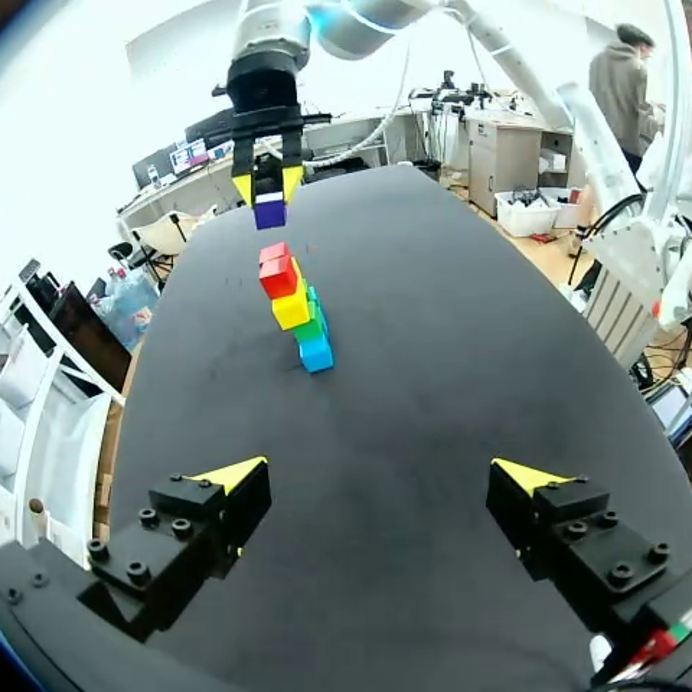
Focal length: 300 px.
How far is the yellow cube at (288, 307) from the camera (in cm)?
30.0
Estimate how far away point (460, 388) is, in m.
0.310
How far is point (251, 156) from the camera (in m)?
0.250
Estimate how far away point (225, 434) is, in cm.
30.8
